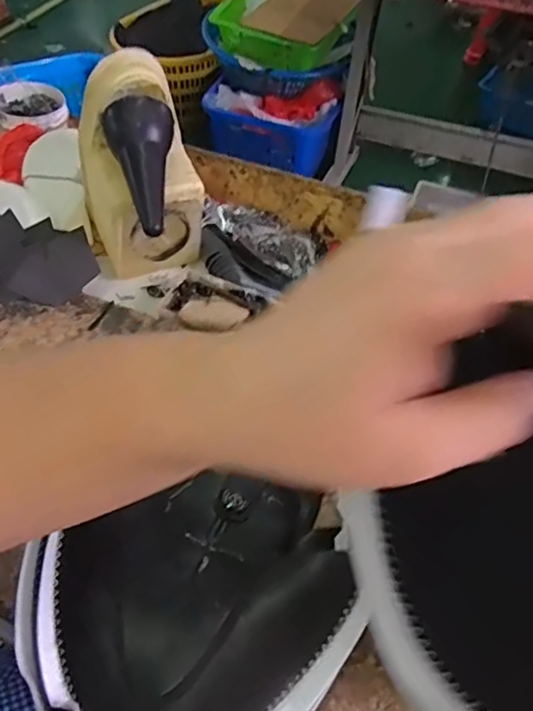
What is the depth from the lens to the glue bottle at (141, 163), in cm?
60.8
